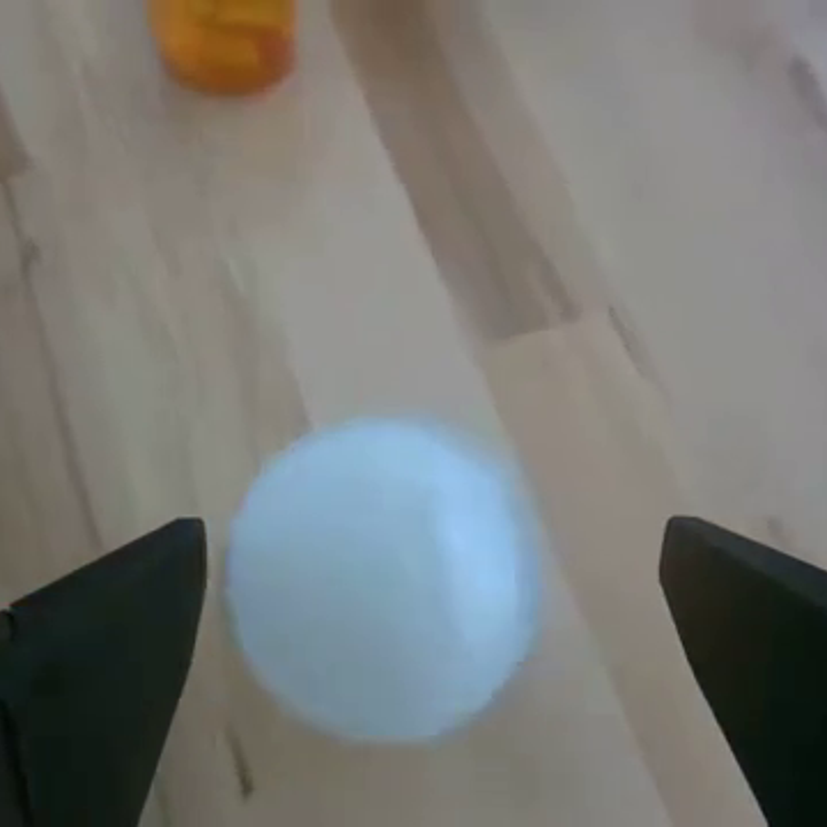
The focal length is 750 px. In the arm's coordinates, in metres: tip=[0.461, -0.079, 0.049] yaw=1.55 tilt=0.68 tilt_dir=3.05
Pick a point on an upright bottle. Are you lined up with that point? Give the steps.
Upright bottle: pixel (387, 577)
Going straight down, the gripper lands at: (439, 545)
Gap right in the image ≈ -0.009 m
Gap up in the image ≈ -0.005 m
Image right, in the arm's axes = (cos(yaw), sin(yaw)) = (cos(1.55), sin(1.55)) = (0.021, 1.000)
Image up, in the arm's axes = (-sin(yaw), cos(yaw)) = (-1.000, 0.021)
Move = gap right · image right + gap up · image up = -0.009 · (0.021, 1.000) + (-0.005) · (-1.000, 0.021) = (0.005, -0.009) m
Goal = tip + move = (0.461, -0.079) + (0.005, -0.009) = (0.466, -0.088) m
Length of the move = √(0.005² + (-0.009)²) = 0.010 m
Lined up (within 0.02 m)? 0.010 < 0.02, so yes
